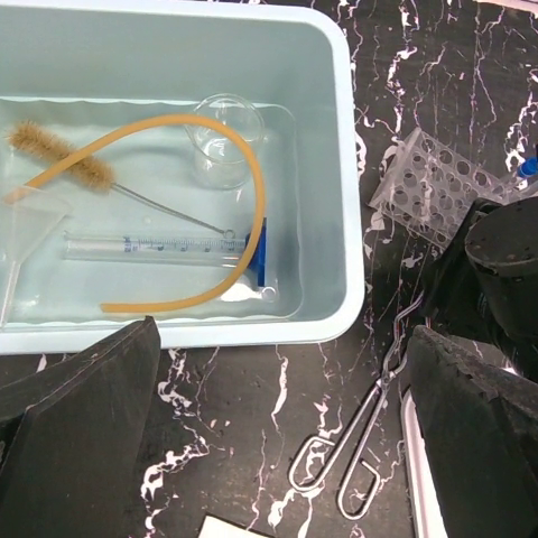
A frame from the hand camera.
Operator: Please estimate the fingertips' distance from the bristle brush at <59, 152>. Measure in mm.
Robot: 338 millimeters.
Operator: For the next grasp on the pale teal bin at <346, 202>, shift left or shift right?
Robot: Right.
Operator: Would the pale teal bin at <346, 202> remain out ahead of the end effector after it moves 110 millimeters forward? (yes/no)
Robot: Yes.
